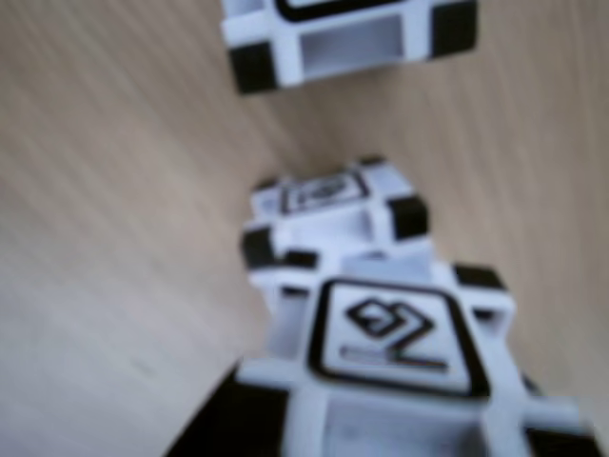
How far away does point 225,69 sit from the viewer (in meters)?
0.085

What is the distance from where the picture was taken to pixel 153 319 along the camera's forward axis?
12.7cm

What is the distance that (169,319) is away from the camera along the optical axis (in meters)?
0.129

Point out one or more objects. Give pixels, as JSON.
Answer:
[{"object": "lone cube", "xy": [346, 38]}, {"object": "held cube", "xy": [399, 334]}]

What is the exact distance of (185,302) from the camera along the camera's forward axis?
0.127 meters

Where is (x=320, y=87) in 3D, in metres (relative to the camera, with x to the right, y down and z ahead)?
(0.009, -0.057, 0.094)

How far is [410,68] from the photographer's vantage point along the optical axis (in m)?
0.098

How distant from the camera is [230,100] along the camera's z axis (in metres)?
0.090

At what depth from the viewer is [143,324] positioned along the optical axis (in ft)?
0.418

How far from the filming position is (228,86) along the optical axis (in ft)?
0.288
